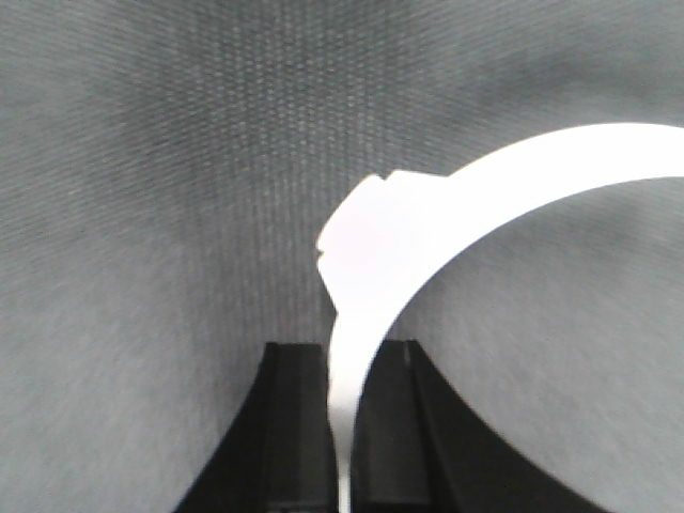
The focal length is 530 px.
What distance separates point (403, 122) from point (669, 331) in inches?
3.73

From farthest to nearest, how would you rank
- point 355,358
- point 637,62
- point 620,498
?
1. point 620,498
2. point 637,62
3. point 355,358

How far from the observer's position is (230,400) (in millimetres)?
166

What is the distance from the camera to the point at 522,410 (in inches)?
6.29

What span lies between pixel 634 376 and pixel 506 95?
8.9 cm

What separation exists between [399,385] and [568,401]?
86mm

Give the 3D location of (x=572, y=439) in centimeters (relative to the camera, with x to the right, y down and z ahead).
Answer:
(7.0, 6.1, 16.2)

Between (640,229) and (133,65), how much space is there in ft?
0.454

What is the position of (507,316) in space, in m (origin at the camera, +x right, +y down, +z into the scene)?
(0.047, 0.022, 0.151)

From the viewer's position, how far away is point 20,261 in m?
0.152

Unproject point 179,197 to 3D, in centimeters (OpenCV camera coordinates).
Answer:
(-4.4, -1.2, 14.6)

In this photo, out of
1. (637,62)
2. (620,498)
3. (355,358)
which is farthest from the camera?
(620,498)

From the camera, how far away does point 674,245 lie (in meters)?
0.142

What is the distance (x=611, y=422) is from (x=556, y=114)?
9.3 centimetres

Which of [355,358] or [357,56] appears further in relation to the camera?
[357,56]

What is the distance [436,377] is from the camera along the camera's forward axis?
3.74 inches

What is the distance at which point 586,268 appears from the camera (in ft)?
0.476

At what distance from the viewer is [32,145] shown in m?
0.142

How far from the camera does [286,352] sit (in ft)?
0.355

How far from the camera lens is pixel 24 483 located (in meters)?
0.178

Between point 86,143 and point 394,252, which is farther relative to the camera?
point 86,143

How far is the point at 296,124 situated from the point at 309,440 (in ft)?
0.271

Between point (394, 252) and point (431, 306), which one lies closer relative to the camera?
point (394, 252)
